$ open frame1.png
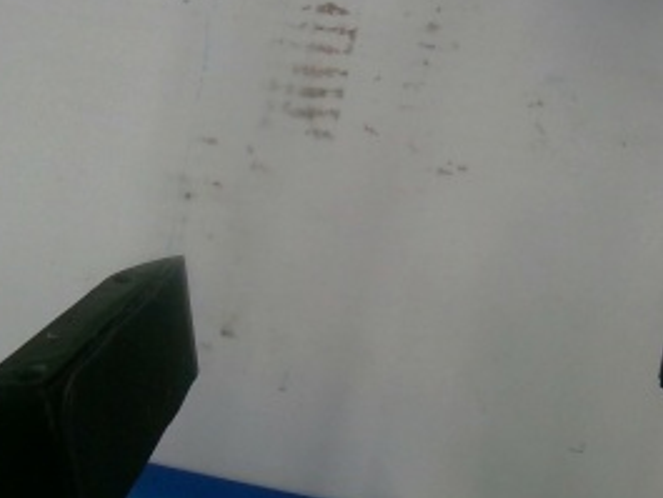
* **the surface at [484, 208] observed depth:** 282 mm
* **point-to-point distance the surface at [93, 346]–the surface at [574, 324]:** 263 mm
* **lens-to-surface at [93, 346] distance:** 68 mm
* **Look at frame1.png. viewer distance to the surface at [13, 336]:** 317 mm
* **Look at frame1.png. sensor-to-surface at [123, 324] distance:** 74 mm
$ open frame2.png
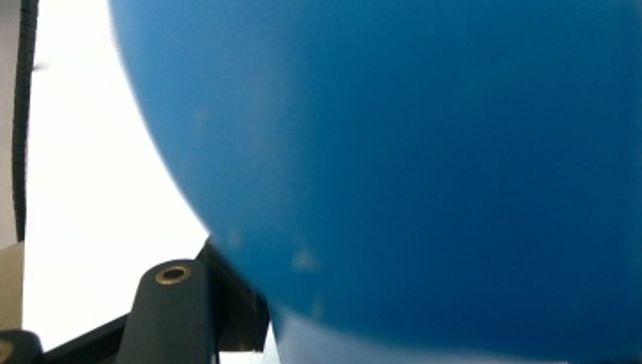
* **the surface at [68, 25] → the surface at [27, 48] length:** 89 mm
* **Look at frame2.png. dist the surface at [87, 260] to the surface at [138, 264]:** 28 mm
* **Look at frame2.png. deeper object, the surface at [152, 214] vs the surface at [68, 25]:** The surface at [68, 25]
